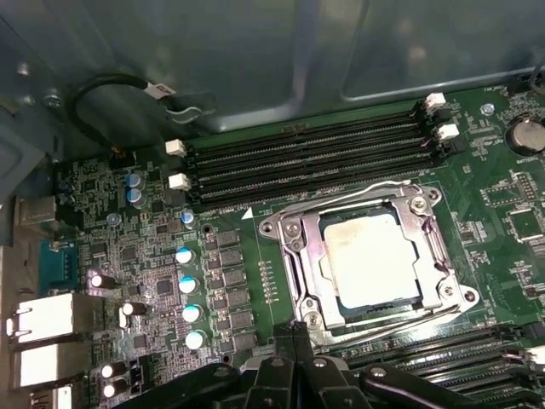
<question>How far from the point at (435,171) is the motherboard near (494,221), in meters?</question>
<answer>About 0.041 meters apart.</answer>
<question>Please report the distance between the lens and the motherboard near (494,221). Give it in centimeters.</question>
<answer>Somewhere near 18.3 centimeters.</answer>
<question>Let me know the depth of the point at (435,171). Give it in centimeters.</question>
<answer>Roughly 19.3 centimeters from the viewpoint.</answer>
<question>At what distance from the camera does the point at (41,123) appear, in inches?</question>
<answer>The camera is 5.7 inches from the point at (41,123).</answer>
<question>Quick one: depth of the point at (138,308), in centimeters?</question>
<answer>Approximately 16.4 centimeters.</answer>
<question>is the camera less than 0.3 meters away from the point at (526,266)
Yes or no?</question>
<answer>yes</answer>
